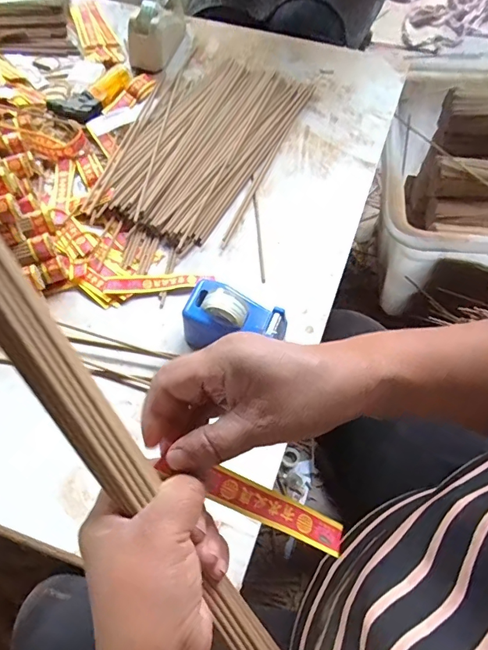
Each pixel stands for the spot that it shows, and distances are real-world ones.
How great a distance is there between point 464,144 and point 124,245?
2.281ft

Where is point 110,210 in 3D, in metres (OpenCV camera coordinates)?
(-0.159, -0.131, 0.568)

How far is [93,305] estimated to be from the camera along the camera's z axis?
50.9 cm

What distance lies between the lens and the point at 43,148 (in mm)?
622

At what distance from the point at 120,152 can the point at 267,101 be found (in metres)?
0.212

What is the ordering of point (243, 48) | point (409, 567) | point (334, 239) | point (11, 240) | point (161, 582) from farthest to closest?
1. point (243, 48)
2. point (334, 239)
3. point (11, 240)
4. point (409, 567)
5. point (161, 582)

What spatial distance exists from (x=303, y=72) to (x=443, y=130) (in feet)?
1.132

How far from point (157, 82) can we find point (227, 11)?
20.4 cm

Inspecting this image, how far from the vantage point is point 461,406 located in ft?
0.917

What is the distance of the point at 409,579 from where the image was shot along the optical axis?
215 millimetres

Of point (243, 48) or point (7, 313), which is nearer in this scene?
point (7, 313)

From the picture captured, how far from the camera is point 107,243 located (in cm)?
55.4

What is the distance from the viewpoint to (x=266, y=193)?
601mm

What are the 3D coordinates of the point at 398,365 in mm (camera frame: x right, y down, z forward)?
(82, 23, 249)

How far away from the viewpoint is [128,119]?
653 millimetres

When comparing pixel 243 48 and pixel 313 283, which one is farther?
pixel 243 48

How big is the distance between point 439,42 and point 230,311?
4.734 ft

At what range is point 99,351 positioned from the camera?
478mm

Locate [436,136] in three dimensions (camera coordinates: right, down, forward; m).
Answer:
(0.365, -0.349, 0.942)

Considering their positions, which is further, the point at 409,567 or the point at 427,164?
the point at 427,164

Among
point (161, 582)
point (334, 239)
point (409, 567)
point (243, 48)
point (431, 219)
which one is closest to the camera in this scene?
point (161, 582)

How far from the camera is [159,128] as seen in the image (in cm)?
63.3

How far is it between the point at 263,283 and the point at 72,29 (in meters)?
0.557
